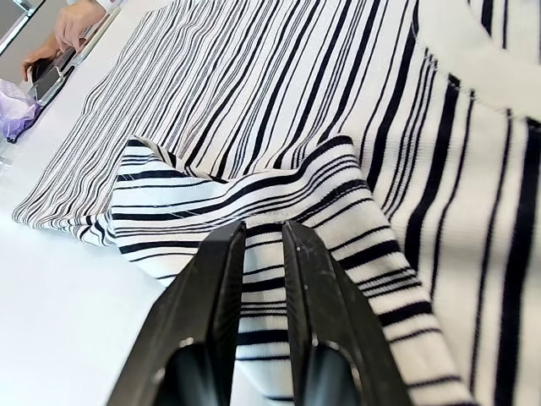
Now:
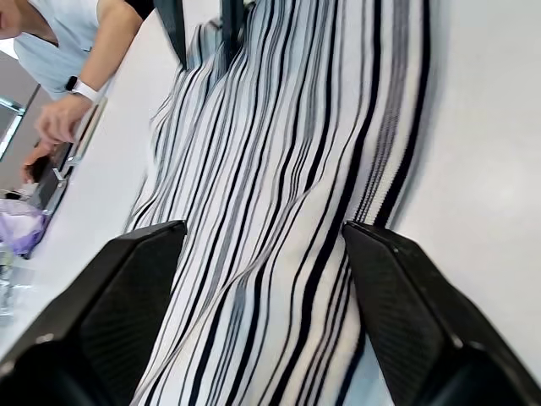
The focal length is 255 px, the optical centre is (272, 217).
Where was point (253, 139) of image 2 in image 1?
[221, 35]
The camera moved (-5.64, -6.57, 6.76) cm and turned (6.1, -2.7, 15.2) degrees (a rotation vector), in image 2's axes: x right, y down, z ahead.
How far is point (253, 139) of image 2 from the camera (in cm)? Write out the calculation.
In image 1: (221, 35)
Lens distortion: small
Without the rotation = (221, 35) rotated by (-6.1, 2.7, -15.2) degrees = (197, 91)
Parallax in x = 197 − 253 = -56 px
Pixels from centre = 197 − 272 = -75 px
Depth = (focal length × move right − pixels from centre × move ahead) ÷ parallax = (255 × (-5.64) − (-75) × 6.76) ÷ (-56) = (-1438.2 − (-507)) ÷ (-56) = -931.2 ÷ (-56) = 16.6 cm
